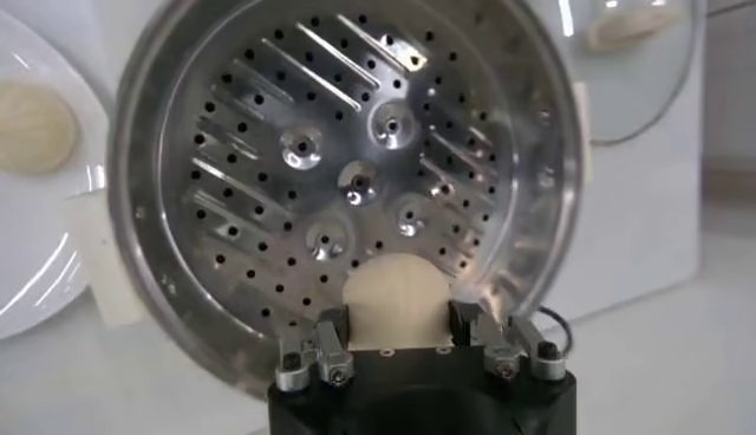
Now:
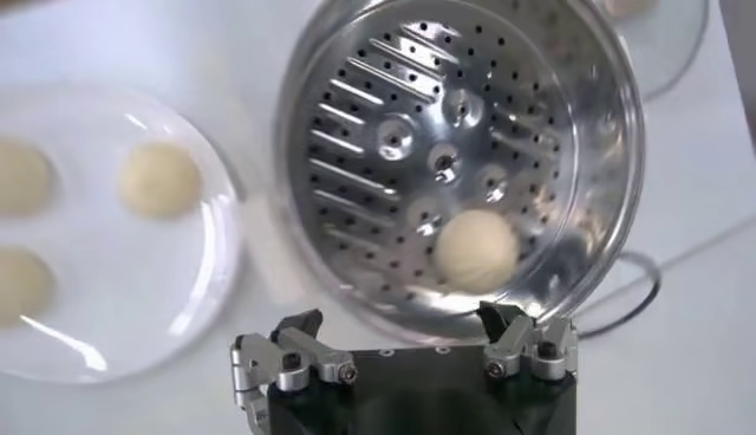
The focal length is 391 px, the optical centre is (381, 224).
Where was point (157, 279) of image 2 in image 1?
[12, 244]
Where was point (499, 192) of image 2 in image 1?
[417, 226]
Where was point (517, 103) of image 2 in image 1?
[458, 131]
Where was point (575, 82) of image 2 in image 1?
[527, 120]
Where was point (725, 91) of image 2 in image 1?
[687, 153]
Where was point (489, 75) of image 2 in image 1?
[431, 92]
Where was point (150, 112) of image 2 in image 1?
[21, 42]
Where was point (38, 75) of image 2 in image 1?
out of view
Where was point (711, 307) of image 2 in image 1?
[623, 362]
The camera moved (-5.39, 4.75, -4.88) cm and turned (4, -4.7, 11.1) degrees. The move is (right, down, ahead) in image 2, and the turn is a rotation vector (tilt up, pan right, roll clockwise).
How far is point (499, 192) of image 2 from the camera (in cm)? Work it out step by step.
Same point in image 1: (417, 226)
Lens distortion: small
Corrected for the turn = (417, 226) rotated by (-4, 4.7, -11.1) degrees = (452, 243)
Shift in y = 243 - 192 = 51 px
Pixels from centre = 243 - 224 = 19 px
Depth = (focal length * move down - pixels from centre * move ahead) / shift = (391 * 4.75 - 19 * (-4.88)) / 51 = (1857.25 - (-92.72)) / 51 = 1949.97 / 51 = 38.2 cm
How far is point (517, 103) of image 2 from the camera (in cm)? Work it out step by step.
Same point in image 1: (458, 131)
Lens distortion: small
Corrected for the turn = (458, 131) rotated by (-4, 4.7, -11.1) degrees = (473, 142)
Shift in x = 473 - 517 = -44 px
Pixels from centre = 473 - 381 = 92 px
Depth = (focal length * move right - pixels from centre * move ahead) / shift = (391 * (-5.39) - 92 * (-4.88)) / (-44) = (-2107.49 - (-448.96)) / (-44) = -1658.53 / (-44) = 37.7 cm
